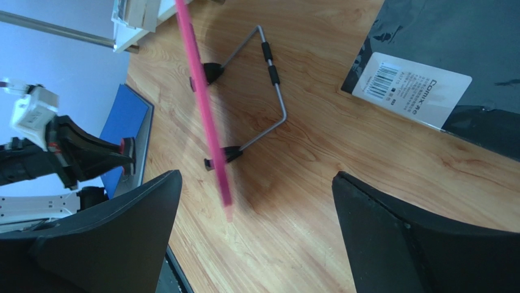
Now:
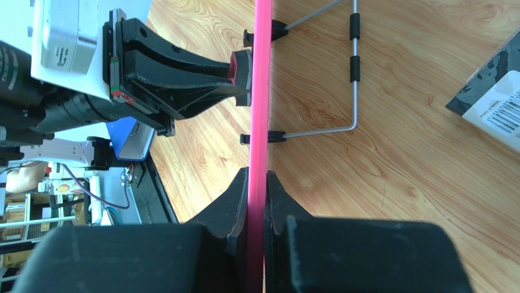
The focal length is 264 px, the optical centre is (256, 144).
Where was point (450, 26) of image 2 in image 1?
[337, 29]
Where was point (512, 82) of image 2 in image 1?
[376, 60]
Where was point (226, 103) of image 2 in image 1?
[194, 131]
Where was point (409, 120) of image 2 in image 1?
[326, 108]
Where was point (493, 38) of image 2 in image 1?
[364, 33]
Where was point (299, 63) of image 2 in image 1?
[244, 83]
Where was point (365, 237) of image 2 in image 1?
on the gripper
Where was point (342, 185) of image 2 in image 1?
[290, 177]
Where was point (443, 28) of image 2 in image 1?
[333, 32]
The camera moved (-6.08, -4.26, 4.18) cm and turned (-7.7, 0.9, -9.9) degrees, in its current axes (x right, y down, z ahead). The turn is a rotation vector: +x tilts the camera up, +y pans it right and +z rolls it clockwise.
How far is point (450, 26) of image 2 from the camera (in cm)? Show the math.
In image 1: (337, 29)
Lens distortion: small
Without the rotation = (337, 29) rotated by (7.7, -0.9, 9.9) degrees = (361, 2)
Disparity in x = 361 - 450 = -89 px
Pixels from centre = 361 - 256 = 105 px
Depth = (focal length × move right - pixels from centre × move ahead) / disparity = (264 × (-6.08) - 105 × 4.18) / (-89) = (-1605.12 - 438.9) / (-89) = -2044.02 / (-89) = 23.0 cm
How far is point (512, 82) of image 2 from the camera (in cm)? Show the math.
In image 1: (376, 60)
Lens distortion: small
Without the rotation = (376, 60) rotated by (7.7, -0.9, 9.9) degrees = (393, 43)
Disparity in x = 393 - 512 = -119 px
Pixels from centre = 393 - 256 = 137 px
Depth = (focal length × move right - pixels from centre × move ahead) / disparity = (264 × (-6.08) - 137 × 4.18) / (-119) = (-1605.12 - 572.66) / (-119) = -2177.78 / (-119) = 18.3 cm
